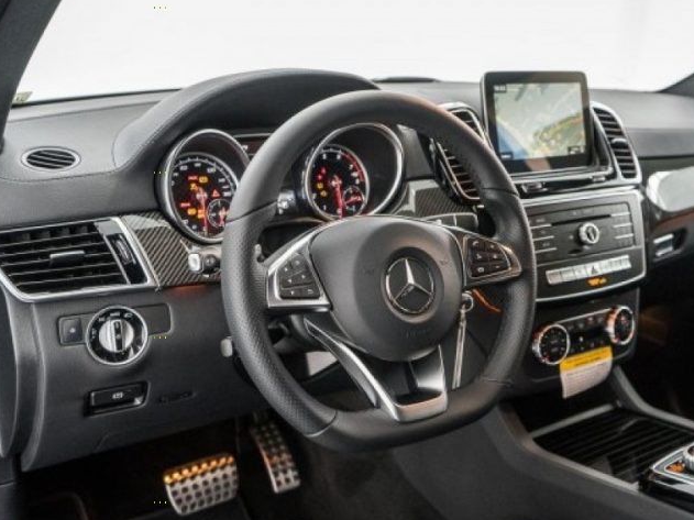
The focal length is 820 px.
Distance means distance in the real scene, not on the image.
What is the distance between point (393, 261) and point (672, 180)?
4.15ft

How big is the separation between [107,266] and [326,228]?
0.41 meters

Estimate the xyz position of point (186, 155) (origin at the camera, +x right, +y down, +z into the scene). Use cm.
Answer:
(-28, -18, 145)

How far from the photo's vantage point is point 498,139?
1.81 meters

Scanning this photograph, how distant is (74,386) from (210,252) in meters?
0.32

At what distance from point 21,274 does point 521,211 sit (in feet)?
2.67

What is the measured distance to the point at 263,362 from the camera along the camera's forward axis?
112cm

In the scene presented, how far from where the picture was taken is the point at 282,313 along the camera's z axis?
3.86ft

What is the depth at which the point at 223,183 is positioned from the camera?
149 centimetres

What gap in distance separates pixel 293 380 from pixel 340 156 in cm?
54

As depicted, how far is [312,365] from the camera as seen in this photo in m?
1.61

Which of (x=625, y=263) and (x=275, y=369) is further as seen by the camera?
(x=625, y=263)

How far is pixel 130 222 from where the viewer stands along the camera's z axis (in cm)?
139

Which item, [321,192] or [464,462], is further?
[464,462]

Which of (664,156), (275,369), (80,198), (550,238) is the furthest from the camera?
(664,156)

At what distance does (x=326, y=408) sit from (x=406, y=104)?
0.47 metres

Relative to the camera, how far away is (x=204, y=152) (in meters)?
1.47

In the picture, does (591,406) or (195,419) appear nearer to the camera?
(195,419)

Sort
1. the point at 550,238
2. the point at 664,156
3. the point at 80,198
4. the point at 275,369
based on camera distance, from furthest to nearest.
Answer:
1. the point at 664,156
2. the point at 550,238
3. the point at 80,198
4. the point at 275,369

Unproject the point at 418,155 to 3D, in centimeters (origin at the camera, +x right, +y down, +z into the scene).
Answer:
(14, -21, 165)

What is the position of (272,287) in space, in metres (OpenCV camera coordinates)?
(-0.11, 0.04, 1.16)

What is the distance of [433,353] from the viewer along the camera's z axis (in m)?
1.26

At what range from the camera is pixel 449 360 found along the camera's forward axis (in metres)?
1.37
